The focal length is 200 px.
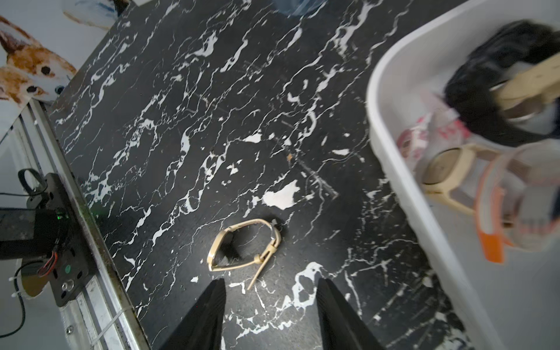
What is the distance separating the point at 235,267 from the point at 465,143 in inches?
8.59

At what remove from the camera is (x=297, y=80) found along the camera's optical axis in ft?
0.757

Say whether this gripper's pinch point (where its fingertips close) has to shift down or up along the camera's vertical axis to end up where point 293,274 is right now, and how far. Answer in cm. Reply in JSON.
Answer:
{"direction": "down", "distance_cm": 3.8}

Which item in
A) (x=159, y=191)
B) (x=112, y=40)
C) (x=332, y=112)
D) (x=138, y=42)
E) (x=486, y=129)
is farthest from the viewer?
(x=112, y=40)

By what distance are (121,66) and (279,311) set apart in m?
0.426

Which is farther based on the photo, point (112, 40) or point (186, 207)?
point (112, 40)

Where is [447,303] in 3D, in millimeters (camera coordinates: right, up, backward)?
(137, -93, -153)

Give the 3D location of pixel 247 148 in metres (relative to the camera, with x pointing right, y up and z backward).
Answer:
(-0.030, 0.031, -0.233)

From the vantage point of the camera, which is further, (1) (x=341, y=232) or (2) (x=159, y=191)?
(2) (x=159, y=191)

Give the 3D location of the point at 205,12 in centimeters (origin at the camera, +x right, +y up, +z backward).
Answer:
(-10.3, 23.4, -30.0)

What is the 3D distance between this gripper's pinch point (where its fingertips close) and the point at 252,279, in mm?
100

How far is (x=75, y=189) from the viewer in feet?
1.029

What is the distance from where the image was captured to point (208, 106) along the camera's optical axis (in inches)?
10.33

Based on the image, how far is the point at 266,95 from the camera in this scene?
239 mm

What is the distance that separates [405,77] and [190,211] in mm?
253

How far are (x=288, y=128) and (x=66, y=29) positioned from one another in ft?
1.512

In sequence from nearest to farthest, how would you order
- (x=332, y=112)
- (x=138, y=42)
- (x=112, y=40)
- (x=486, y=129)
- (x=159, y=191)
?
(x=486, y=129) < (x=332, y=112) < (x=159, y=191) < (x=138, y=42) < (x=112, y=40)

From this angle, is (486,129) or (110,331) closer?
(486,129)

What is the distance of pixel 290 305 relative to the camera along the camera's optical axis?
18.6 cm

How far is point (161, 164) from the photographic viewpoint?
26.8 centimetres

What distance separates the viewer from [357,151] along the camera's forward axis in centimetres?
19.5

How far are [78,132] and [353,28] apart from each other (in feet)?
1.477

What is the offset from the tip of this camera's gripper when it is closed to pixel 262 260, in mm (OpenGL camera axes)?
(-10, -25, -94)

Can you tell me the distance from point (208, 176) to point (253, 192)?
6.3 centimetres

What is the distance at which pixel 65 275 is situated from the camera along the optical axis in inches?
10.43

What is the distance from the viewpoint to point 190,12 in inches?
12.27

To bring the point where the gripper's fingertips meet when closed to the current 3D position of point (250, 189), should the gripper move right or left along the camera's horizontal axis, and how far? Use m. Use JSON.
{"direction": "left", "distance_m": 0.026}
